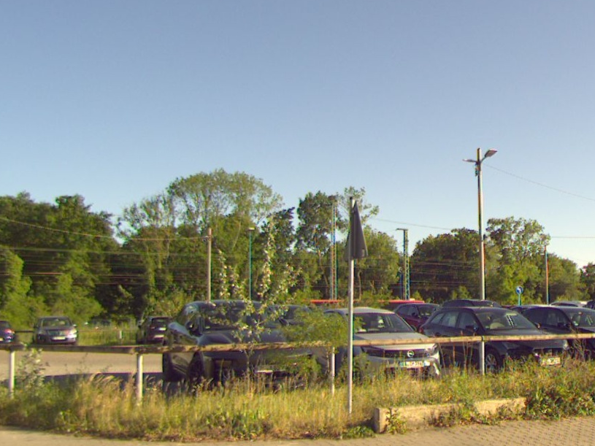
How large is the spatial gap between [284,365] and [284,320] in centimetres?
68

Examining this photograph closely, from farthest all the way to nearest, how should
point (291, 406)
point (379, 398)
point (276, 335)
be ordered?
point (276, 335)
point (291, 406)
point (379, 398)

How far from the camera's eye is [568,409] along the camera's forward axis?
9.17 metres

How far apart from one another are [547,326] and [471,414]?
5.19 m

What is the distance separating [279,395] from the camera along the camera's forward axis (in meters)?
9.95

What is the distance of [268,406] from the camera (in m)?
9.54

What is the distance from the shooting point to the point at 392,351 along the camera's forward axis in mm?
12773

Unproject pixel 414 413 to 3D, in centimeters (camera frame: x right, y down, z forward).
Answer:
(148, 233, 890)

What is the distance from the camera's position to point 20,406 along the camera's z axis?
10.9 metres

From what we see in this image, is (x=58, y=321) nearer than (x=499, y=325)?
No

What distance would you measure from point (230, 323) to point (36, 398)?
10.7 ft

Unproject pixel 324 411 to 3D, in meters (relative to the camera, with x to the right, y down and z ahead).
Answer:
(0.35, 2.31, 9.09)

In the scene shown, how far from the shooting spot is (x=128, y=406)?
10.1 m

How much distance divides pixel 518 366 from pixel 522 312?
513 centimetres

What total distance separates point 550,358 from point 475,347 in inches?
56.5

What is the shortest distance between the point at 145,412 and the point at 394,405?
3.08m

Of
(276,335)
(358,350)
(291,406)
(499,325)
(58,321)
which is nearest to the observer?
(291,406)

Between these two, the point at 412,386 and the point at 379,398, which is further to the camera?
the point at 412,386

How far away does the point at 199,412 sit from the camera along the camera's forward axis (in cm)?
969

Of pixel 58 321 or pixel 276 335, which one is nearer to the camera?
pixel 276 335

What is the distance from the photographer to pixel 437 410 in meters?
9.04

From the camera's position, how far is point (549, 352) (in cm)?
1148

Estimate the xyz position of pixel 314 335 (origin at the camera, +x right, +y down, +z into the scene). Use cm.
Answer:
(28, 169, 1124)
